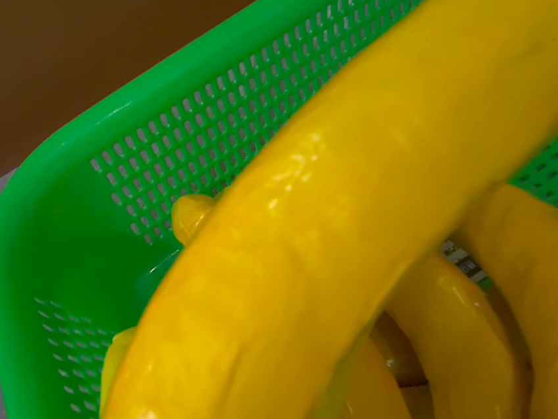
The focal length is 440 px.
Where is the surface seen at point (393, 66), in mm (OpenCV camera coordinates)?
(19, -24, 86)

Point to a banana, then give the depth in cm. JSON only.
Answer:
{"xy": [412, 152], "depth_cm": 8.2}

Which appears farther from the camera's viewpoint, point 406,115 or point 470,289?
point 470,289

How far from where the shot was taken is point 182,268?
0.079 m

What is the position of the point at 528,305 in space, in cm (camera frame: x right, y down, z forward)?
(7.3, 2.8, 15.8)

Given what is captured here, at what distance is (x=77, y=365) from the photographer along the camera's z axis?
0.556 feet

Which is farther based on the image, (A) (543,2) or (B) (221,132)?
(B) (221,132)

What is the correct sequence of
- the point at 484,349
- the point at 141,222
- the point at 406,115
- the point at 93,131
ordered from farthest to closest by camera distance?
the point at 141,222 → the point at 93,131 → the point at 484,349 → the point at 406,115

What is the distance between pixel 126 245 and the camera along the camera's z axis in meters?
0.251

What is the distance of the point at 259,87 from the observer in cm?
26.7

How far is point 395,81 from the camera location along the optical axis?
84 millimetres

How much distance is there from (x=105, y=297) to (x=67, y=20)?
24.6cm

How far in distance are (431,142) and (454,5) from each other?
27 mm

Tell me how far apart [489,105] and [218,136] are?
0.630 feet

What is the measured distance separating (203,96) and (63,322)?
135 millimetres

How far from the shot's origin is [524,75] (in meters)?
0.090

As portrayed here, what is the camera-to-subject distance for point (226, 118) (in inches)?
10.31

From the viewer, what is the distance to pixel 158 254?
0.880 ft
